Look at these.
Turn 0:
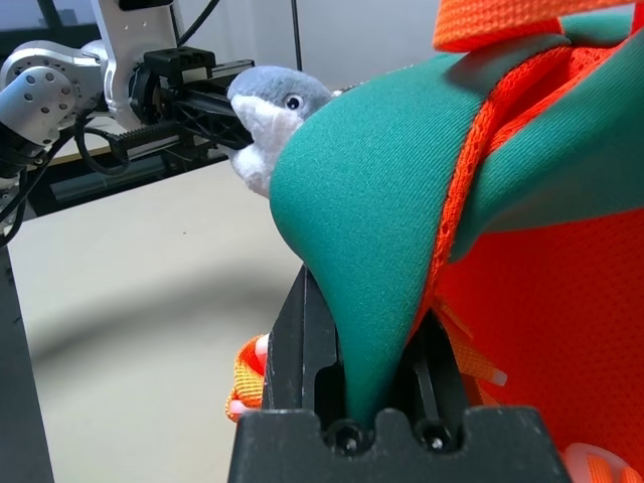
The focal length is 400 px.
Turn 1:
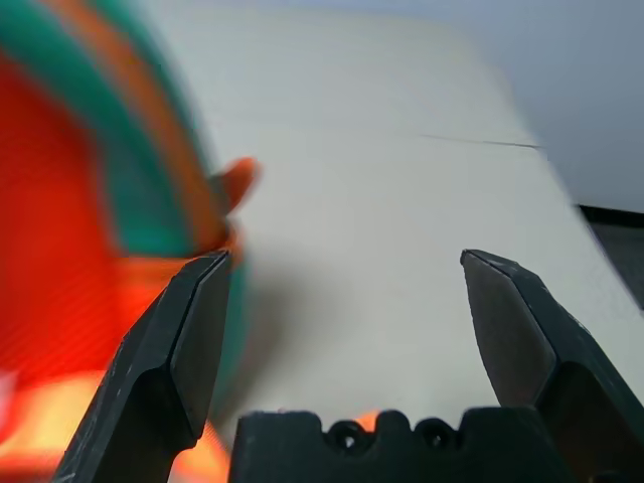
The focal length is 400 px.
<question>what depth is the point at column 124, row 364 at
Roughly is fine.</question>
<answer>Roughly 0.07 meters from the viewpoint.</answer>
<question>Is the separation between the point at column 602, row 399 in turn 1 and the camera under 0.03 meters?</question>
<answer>Nope</answer>
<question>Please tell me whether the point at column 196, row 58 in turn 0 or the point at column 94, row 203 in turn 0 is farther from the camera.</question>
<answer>That's the point at column 94, row 203 in turn 0.</answer>
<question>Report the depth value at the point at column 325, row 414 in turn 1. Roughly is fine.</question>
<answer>0.21 meters.</answer>
